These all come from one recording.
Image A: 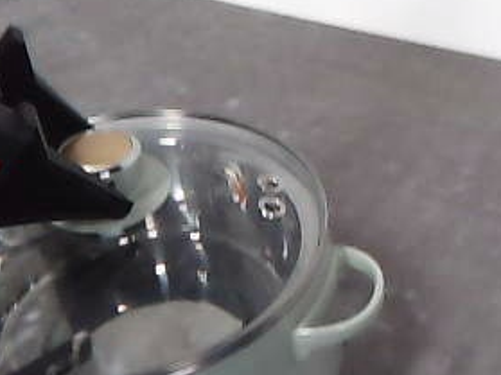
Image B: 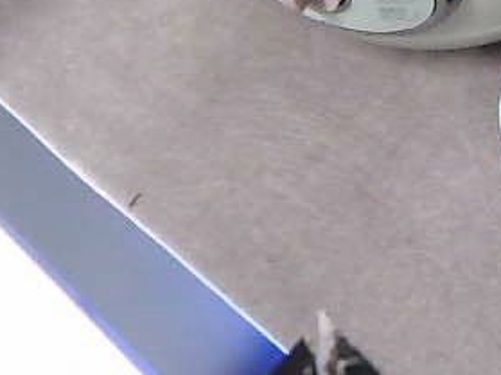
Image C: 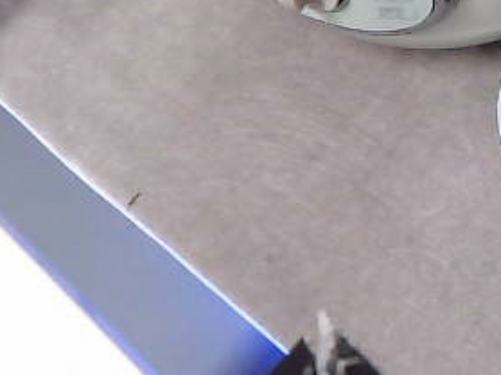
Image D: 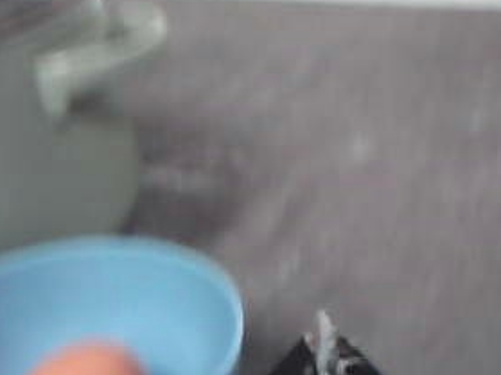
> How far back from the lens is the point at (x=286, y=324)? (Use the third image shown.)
Estimated at 0.39 meters.
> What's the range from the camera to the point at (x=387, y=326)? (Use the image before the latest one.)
Around 0.37 meters.
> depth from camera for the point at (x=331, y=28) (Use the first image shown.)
Roughly 0.93 meters.
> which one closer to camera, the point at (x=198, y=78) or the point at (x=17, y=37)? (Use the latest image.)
The point at (x=17, y=37) sits closer.
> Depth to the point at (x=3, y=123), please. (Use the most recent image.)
0.31 meters.
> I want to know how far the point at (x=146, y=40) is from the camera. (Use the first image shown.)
Somewhere near 0.94 meters.
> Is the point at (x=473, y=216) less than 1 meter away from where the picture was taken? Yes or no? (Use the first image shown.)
Yes.
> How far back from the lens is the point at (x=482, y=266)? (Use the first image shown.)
Around 0.61 meters.
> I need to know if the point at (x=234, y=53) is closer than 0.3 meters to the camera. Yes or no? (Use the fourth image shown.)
No.
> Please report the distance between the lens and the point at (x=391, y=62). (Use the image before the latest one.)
Around 0.42 meters.
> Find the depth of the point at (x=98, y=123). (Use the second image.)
It's roughly 0.48 meters from the lens.
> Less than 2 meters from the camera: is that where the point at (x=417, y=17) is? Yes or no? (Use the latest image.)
Yes.
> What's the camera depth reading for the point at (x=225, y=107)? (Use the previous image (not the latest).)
Close to 0.45 meters.
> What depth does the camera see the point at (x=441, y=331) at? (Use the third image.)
I'd say 0.36 meters.
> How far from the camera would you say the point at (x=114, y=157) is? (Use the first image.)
Depth: 0.42 meters.
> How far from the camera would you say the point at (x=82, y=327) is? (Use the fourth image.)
The point at (x=82, y=327) sits about 0.32 meters away.
